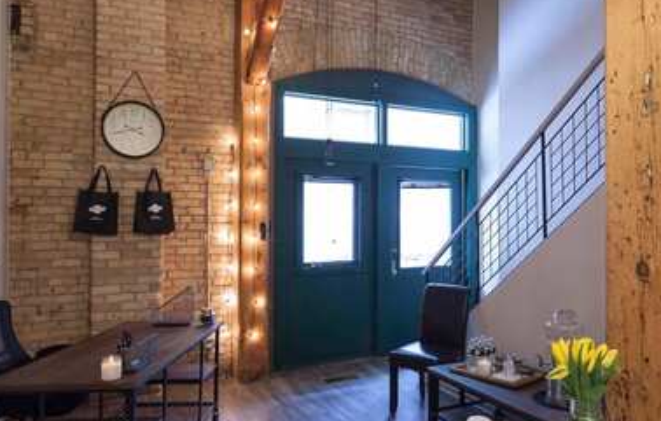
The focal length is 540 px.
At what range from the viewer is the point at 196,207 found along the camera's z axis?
5.19 meters

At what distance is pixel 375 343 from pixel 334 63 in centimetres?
305

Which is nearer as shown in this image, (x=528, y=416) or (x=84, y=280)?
(x=528, y=416)

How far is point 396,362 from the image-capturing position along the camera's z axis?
4.23m

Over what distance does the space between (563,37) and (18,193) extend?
193 inches

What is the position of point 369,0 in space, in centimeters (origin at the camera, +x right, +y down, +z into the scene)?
(46, -234, 603)

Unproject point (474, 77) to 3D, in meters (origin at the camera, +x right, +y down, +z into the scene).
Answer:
(1.80, -1.64, 6.53)

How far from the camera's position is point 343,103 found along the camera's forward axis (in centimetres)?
589

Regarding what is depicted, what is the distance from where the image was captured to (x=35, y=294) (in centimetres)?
466

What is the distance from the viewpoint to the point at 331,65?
576cm

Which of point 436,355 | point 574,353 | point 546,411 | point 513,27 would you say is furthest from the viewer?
point 513,27

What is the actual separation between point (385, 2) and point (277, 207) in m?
2.67

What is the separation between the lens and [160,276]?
493cm

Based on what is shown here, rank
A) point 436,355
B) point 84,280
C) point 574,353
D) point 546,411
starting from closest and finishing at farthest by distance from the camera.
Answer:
point 574,353, point 546,411, point 436,355, point 84,280

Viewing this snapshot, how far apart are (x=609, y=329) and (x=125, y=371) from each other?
250 cm

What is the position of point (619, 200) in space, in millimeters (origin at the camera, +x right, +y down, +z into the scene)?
(769, -28, 1355)

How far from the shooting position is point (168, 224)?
4858mm

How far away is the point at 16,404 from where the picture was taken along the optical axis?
350 centimetres

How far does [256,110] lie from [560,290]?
10.6 ft

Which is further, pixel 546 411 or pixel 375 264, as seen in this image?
pixel 375 264

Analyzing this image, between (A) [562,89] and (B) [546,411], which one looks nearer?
(B) [546,411]

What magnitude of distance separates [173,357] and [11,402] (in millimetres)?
1031

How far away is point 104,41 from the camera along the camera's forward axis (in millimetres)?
4812
